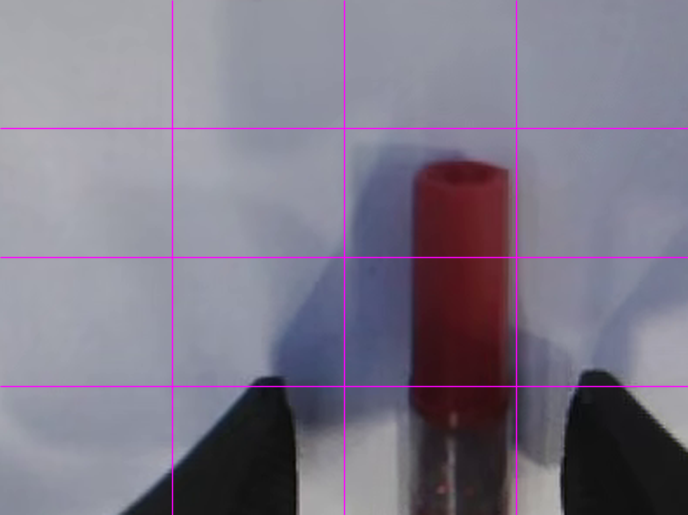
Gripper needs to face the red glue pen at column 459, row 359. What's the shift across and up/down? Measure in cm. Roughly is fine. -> right by 0cm, up by 1cm
